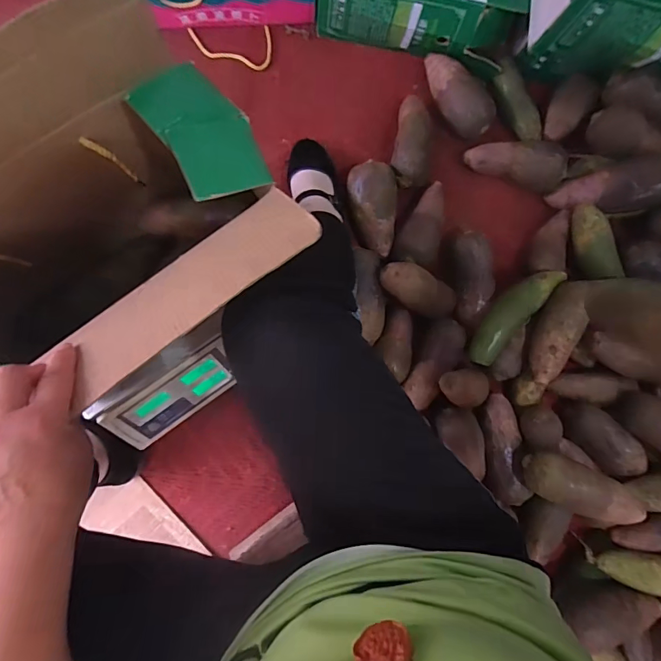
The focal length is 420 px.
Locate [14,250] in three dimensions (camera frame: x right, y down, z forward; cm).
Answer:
(-34.4, -8.7, 45.4)

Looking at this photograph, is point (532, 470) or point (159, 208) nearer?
point (159, 208)

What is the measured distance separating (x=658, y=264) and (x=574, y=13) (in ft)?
1.355

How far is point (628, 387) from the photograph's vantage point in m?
0.713

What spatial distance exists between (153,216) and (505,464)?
0.649m

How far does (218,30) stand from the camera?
2.455 ft

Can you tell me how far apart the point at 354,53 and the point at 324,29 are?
0.066 metres

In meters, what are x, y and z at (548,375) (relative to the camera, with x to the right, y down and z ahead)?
(0.343, 0.070, 0.656)

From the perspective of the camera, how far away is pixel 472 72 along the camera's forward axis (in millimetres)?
744

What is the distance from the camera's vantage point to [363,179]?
0.691 meters

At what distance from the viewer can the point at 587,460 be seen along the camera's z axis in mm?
697

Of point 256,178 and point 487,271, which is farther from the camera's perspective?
point 487,271

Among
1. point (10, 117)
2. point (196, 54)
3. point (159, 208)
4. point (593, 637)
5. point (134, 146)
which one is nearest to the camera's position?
point (10, 117)

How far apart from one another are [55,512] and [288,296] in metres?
0.232

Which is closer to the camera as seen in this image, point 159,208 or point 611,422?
point 159,208

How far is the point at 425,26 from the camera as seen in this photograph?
68.9cm

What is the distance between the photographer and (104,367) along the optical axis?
303 millimetres

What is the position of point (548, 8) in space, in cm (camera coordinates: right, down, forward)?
(31.2, -46.2, 59.9)

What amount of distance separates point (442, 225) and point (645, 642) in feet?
2.476

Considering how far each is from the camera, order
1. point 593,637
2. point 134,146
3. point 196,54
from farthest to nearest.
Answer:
1. point 196,54
2. point 593,637
3. point 134,146

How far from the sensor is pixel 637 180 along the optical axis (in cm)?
69.7

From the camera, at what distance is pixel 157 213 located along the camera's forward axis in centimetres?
53.8

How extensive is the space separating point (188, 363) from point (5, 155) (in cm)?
35.6
